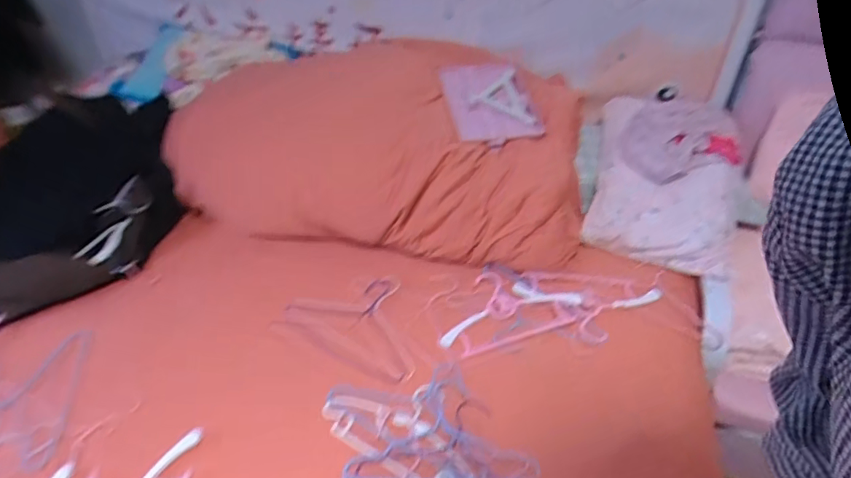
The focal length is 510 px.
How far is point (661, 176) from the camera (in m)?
1.107
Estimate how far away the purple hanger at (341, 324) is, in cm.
101.0
